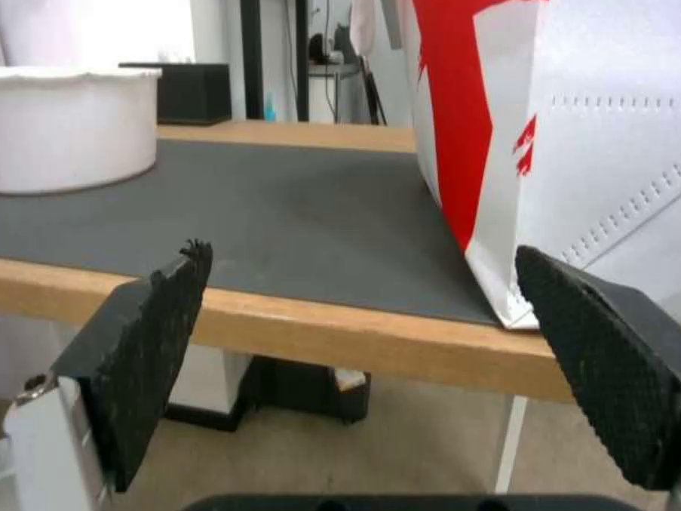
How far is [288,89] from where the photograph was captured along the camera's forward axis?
4.875 feet

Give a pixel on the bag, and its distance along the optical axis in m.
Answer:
(577,133), 0.199 m

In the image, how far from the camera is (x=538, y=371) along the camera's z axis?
0.226 meters

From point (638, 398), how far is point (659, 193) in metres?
0.171

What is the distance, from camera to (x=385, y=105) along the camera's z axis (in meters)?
3.026

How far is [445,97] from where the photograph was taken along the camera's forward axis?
246 millimetres

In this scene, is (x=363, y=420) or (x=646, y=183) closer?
(x=646, y=183)

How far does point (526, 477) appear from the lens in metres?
1.087

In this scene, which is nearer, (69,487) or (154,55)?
(69,487)

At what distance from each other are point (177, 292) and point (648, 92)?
0.763 feet

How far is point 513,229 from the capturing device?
0.215 m

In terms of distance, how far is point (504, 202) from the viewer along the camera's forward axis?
217 mm

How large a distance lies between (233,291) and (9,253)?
0.205m

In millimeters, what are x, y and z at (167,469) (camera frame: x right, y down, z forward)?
(-521, 486, 1107)

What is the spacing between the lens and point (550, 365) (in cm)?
22.3

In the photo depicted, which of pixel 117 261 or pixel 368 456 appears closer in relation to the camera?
pixel 117 261

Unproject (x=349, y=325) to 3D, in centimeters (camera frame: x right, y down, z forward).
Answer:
(0.6, 3.4, 24.3)

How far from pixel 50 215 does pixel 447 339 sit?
1.285 feet
